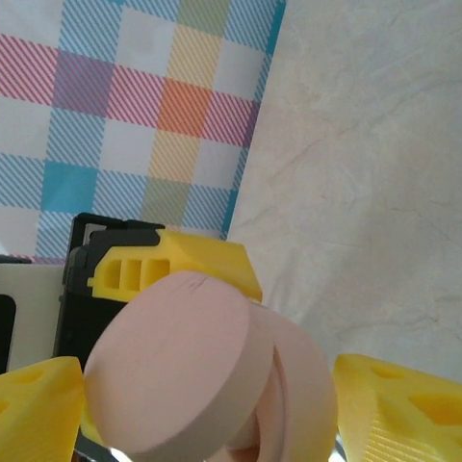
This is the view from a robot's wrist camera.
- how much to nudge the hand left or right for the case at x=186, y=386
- 0.4 cm left
